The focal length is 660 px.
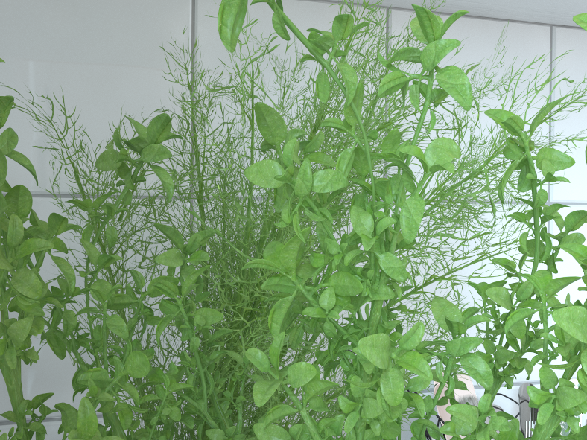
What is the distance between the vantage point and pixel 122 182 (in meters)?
0.22

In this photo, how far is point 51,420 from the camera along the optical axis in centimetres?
55

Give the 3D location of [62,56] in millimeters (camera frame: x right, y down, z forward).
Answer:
(-192, -135, 542)

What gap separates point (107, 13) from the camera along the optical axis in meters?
0.55

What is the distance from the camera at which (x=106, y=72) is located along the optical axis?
55 centimetres

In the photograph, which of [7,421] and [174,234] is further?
[7,421]

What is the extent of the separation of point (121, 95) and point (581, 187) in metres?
0.48

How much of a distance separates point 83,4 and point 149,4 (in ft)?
0.18

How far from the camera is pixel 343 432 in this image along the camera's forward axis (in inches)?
24.6

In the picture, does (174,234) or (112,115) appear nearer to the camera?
(174,234)

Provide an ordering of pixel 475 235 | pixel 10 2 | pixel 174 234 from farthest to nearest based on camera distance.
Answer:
pixel 10 2, pixel 475 235, pixel 174 234

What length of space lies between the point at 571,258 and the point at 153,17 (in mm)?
485

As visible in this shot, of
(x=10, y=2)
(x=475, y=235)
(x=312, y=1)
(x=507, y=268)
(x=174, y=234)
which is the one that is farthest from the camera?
(x=312, y=1)

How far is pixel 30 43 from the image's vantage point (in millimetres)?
535

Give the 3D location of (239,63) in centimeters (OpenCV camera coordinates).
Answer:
(-5, -14, 59)

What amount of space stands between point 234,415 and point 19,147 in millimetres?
294

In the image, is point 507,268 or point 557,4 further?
point 557,4

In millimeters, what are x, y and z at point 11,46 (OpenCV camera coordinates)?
(-229, -141, 531)

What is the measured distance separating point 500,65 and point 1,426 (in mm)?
569

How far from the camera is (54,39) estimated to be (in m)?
0.54

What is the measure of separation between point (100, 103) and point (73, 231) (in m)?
0.11

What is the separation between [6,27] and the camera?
529 millimetres

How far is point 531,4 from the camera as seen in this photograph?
63cm
